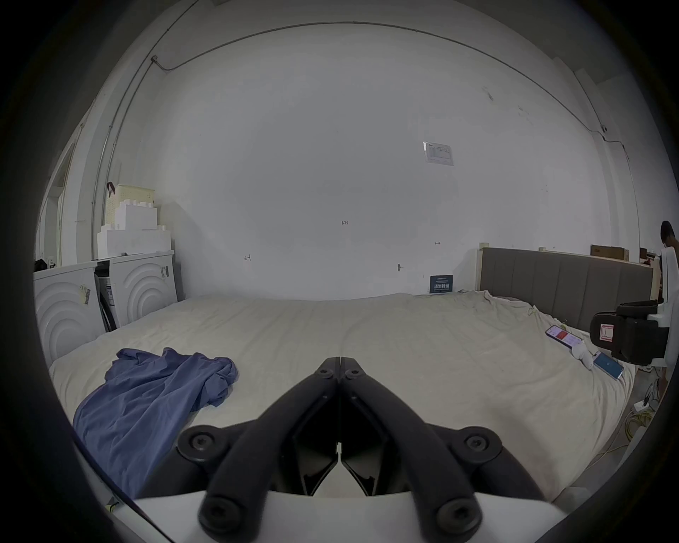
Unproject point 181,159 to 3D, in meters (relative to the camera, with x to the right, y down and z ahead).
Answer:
(-1.298, -0.918, 1.125)

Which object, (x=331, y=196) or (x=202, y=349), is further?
(x=331, y=196)

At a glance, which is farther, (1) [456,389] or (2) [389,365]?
(2) [389,365]

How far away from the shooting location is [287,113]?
108.9cm

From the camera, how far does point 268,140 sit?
44.16 inches

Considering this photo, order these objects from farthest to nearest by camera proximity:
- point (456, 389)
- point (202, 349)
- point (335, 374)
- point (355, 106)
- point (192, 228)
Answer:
1. point (192, 228)
2. point (355, 106)
3. point (202, 349)
4. point (456, 389)
5. point (335, 374)

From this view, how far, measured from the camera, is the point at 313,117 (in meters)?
1.096

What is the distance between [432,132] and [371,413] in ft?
5.255

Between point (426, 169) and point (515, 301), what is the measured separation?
3.181 feet

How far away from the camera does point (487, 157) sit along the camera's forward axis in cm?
110.7

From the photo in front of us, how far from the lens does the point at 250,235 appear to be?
1213mm

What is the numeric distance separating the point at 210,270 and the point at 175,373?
42.21 inches

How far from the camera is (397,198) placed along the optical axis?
3.856 feet

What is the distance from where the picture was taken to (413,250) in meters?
1.218

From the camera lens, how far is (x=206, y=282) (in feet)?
4.122

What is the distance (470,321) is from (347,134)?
1.284 meters

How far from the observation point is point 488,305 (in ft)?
2.719

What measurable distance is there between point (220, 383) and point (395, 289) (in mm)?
1104

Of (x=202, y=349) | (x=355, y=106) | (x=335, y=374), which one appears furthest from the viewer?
(x=355, y=106)

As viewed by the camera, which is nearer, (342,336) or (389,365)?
(389,365)

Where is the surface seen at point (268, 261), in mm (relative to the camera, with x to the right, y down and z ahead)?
(-456, -66, 1234)

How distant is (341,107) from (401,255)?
1102 millimetres

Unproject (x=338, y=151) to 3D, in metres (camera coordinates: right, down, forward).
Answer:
(-0.009, -0.770, 1.136)
